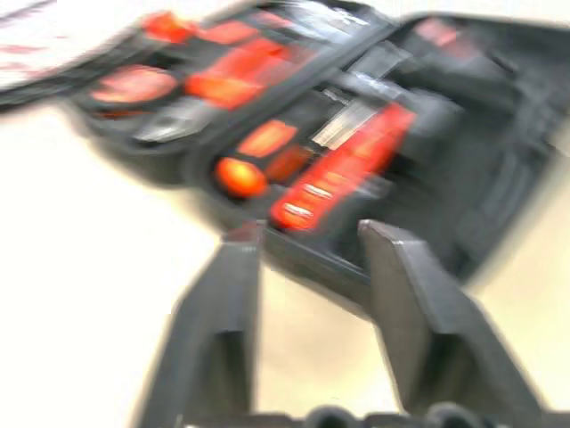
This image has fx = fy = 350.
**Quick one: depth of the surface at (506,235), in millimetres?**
140

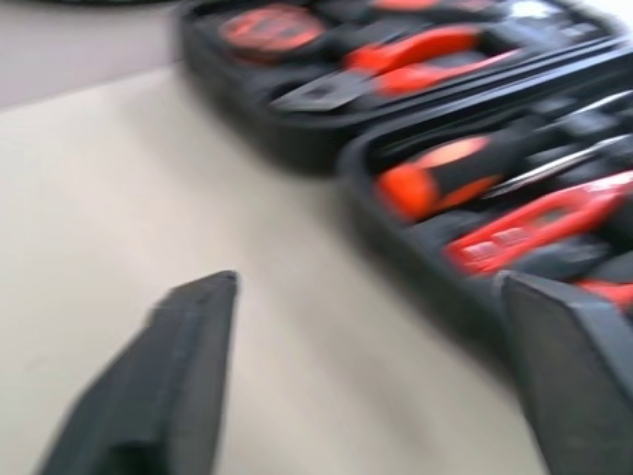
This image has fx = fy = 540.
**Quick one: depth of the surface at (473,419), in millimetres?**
152

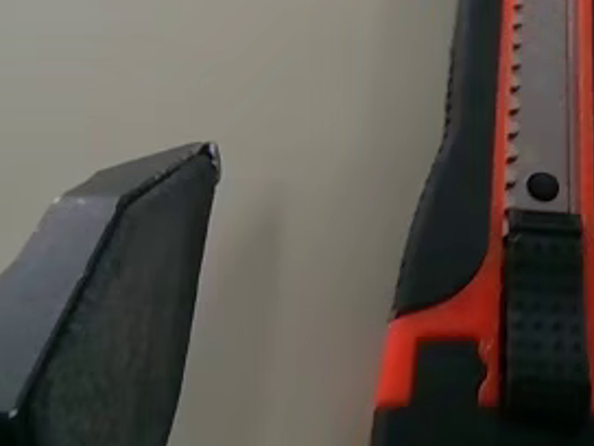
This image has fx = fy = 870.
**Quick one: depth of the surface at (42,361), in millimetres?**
66

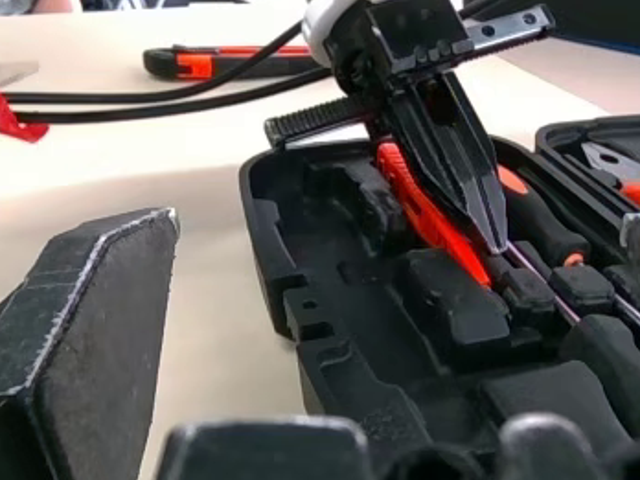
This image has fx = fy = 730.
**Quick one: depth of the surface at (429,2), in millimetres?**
256

